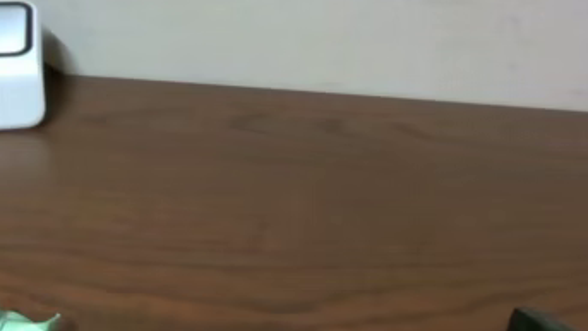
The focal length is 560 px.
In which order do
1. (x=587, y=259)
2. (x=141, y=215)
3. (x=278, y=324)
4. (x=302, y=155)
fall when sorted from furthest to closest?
(x=302, y=155) > (x=587, y=259) > (x=141, y=215) > (x=278, y=324)

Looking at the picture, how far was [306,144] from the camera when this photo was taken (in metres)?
0.52

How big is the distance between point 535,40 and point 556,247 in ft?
0.89

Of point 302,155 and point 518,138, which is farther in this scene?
point 518,138

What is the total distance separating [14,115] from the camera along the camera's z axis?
1.518 ft

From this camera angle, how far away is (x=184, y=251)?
0.37 m

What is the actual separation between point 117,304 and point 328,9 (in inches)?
15.03

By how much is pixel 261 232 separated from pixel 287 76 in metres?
0.26

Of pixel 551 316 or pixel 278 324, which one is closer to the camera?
pixel 278 324

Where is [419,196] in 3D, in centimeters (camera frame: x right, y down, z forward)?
(9.7, 2.5, 46.6)

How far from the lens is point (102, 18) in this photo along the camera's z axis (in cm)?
56.5

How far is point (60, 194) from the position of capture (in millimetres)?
400

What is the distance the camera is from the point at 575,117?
25.21 inches

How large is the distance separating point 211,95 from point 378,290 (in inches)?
12.01

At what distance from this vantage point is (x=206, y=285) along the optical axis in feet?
1.12

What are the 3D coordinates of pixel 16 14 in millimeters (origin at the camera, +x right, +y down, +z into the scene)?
(-263, -144, 492)

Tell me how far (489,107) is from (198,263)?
40.9cm

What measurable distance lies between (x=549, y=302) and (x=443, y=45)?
0.31m

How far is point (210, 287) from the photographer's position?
0.34m

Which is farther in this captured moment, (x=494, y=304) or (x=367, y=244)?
(x=367, y=244)

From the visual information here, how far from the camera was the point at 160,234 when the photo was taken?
0.38 metres

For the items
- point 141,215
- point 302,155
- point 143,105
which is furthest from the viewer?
point 143,105

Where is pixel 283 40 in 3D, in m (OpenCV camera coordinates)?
(-0.013, -0.133, 0.593)
